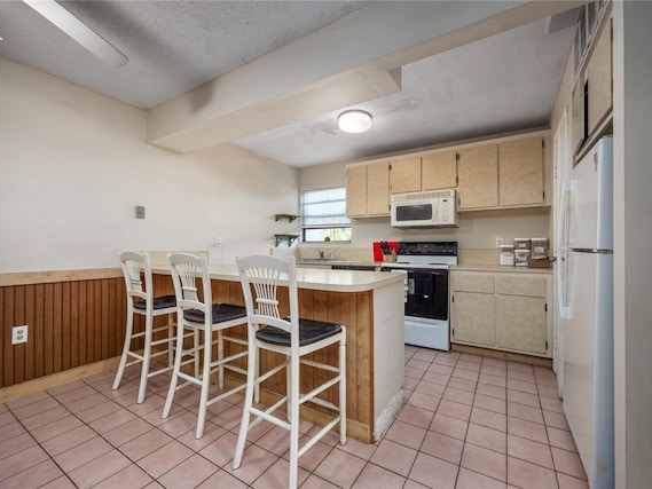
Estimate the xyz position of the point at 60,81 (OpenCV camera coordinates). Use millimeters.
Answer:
(-2177, -1340, 2557)

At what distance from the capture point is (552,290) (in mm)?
2641

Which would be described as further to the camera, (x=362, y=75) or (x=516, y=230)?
(x=516, y=230)

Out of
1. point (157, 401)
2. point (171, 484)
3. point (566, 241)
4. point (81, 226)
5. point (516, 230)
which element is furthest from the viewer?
point (516, 230)

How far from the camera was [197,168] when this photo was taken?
354 cm

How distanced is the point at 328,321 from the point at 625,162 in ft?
5.17

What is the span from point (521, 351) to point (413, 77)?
2.73 meters

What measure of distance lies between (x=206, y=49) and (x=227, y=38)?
0.22 metres

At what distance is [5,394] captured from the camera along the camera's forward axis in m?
2.28

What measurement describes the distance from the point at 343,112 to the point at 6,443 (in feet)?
11.2

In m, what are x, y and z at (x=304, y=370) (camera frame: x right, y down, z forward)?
(-0.14, 0.83, 1.96)

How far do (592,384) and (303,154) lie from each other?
3.98m

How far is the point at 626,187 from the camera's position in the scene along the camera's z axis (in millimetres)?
1028

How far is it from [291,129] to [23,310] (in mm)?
2887

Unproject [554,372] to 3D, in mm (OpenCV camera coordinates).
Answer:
(2045, 1147, 2543)

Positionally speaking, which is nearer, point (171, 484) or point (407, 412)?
point (171, 484)

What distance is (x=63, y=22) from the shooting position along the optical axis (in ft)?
5.02

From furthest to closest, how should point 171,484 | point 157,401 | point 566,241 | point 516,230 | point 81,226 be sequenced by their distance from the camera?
1. point 516,230
2. point 81,226
3. point 157,401
4. point 566,241
5. point 171,484

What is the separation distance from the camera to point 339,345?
5.45 ft

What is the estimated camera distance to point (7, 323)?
2.32 metres

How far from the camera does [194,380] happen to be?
1956mm

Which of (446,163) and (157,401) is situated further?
(446,163)

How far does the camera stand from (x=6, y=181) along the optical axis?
2299 mm
